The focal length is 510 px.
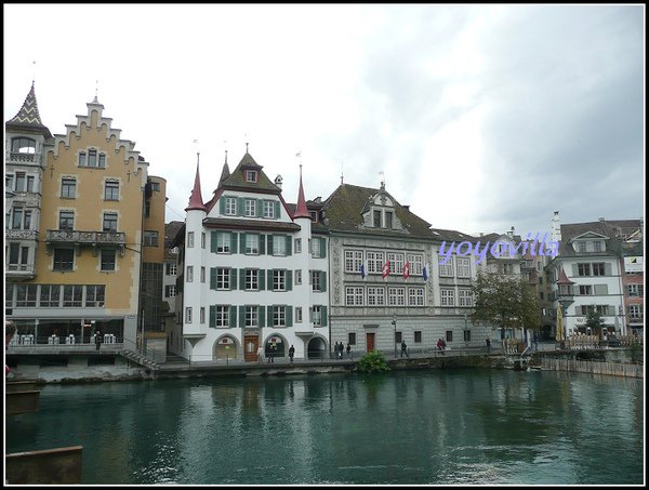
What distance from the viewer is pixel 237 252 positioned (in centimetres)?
4338

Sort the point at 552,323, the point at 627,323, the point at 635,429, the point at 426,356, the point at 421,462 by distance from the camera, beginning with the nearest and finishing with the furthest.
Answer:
the point at 421,462 → the point at 635,429 → the point at 426,356 → the point at 627,323 → the point at 552,323

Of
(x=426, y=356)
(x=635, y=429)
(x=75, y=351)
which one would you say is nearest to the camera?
(x=635, y=429)

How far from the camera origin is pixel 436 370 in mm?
44031

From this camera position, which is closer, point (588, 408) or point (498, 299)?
point (588, 408)

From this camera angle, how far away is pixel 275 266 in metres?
44.6

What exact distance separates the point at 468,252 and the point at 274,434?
132 ft

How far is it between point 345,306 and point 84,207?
2415cm

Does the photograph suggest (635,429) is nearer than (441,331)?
Yes

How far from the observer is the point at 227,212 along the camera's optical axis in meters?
43.6

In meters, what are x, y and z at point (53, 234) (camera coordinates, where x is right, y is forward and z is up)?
(-20.88, 39.06, 0.83)

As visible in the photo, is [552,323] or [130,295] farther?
[552,323]

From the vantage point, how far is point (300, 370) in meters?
41.0

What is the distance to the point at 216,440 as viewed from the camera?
1933 cm

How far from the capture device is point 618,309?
6028 centimetres

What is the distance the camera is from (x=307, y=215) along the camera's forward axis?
4584cm

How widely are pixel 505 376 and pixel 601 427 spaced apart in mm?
18885

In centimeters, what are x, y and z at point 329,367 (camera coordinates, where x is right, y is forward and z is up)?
(40, 4188, -1010)

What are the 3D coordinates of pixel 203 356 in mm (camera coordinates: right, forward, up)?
(-9718, 40844, -8977)

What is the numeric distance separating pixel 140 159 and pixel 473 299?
3700cm

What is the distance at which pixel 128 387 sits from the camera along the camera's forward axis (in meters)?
33.6

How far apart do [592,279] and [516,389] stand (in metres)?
36.1

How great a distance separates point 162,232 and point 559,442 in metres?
42.0
